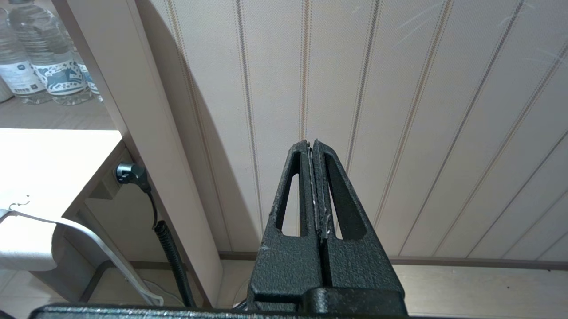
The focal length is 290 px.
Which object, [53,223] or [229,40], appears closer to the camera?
[53,223]

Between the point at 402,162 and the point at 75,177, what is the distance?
636mm

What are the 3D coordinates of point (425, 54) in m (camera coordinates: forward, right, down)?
(0.509, 0.250, -0.189)

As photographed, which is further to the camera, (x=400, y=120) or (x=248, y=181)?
(x=248, y=181)

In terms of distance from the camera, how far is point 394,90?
0.56 m

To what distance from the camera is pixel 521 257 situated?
908 millimetres

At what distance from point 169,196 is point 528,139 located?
2.503 feet

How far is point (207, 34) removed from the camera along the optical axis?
0.52 metres

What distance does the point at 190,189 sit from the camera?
0.72m

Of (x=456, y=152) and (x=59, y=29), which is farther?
(x=456, y=152)

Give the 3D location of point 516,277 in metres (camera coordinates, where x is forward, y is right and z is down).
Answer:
(0.977, 0.798, 0.407)

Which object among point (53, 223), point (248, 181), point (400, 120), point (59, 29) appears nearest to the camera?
point (53, 223)

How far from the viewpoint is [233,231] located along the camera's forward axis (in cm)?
95.6

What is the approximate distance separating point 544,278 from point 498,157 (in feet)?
2.21

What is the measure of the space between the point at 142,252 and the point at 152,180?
646 mm

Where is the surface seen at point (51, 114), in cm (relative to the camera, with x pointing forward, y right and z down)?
(53.6, -44.4, -8.6)

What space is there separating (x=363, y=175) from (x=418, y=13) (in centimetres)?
37.4

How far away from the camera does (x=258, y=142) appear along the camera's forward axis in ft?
2.23

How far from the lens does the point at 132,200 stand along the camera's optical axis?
2.658 feet

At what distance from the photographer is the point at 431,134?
2.023 feet

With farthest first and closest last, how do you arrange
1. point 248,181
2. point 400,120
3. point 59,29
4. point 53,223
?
point 248,181 → point 400,120 → point 59,29 → point 53,223

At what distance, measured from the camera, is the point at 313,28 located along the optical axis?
1.637 feet

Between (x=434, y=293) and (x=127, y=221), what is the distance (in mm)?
1032
